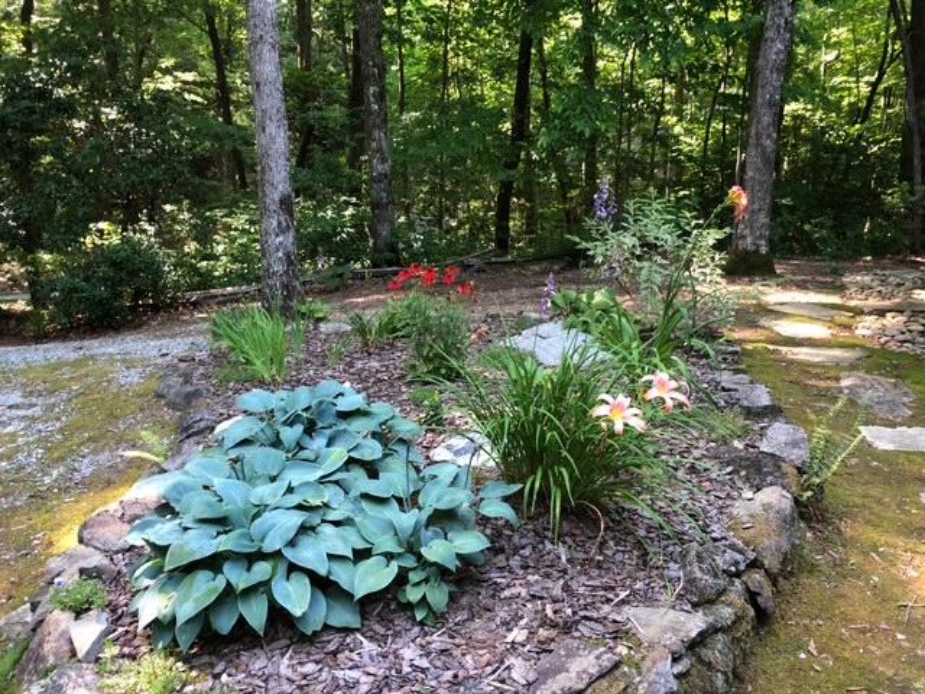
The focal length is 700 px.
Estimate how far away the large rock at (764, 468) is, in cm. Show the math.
Opposite edges: (721, 458), (799, 483)
Actual size ≈ 30.0 cm
Size in the image = √((799 − 721)² + (483 − 458)²) = 82 px
Depth = focal length × actual size ÷ size in the image = 700 × 30.0 ÷ 82 = 256.1 cm
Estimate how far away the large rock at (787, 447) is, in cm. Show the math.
Opposite edges: (764, 433), (809, 453)
Actual size ≈ 19.5 cm
Size in the image = √((809 − 764)² + (453 − 433)²) = 49 px
Depth = focal length × actual size ÷ size in the image = 700 × 19.5 ÷ 49 = 278.6 cm
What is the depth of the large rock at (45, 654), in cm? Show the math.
Opposite edges: (61, 610), (23, 689)
Actual size ≈ 23.0 cm
Size in the image = √((61 − 23)² + (689 − 610)²) = 88 px
Depth = focal length × actual size ÷ size in the image = 700 × 23.0 ÷ 88 = 183.0 cm
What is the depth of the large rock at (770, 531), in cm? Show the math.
Opposite edges: (735, 504), (785, 566)
Actual size ≈ 25.8 cm
Size in the image = √((785 − 735)² + (566 − 504)²) = 80 px
Depth = focal length × actual size ÷ size in the image = 700 × 25.8 ÷ 80 = 225.8 cm
